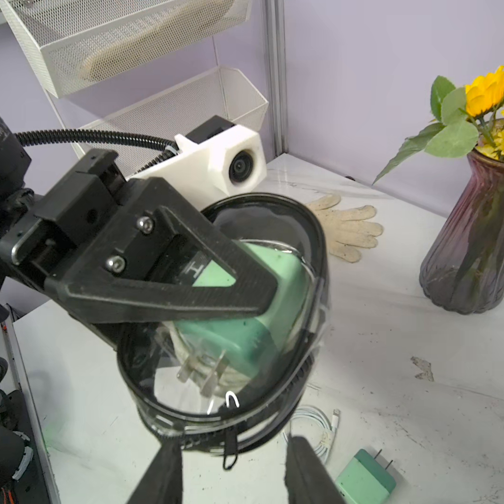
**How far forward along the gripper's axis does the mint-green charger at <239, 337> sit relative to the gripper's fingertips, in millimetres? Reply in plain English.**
In the gripper's forward direction, the gap from the tips to the mint-green charger at <239, 337> measures 28 millimetres.

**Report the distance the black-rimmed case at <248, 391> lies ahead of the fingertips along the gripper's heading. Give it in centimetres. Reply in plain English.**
Measured along the approach axis, the fingertips are short of the black-rimmed case at <248, 391> by 1.8 centimetres.

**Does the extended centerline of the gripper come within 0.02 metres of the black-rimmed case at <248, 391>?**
yes

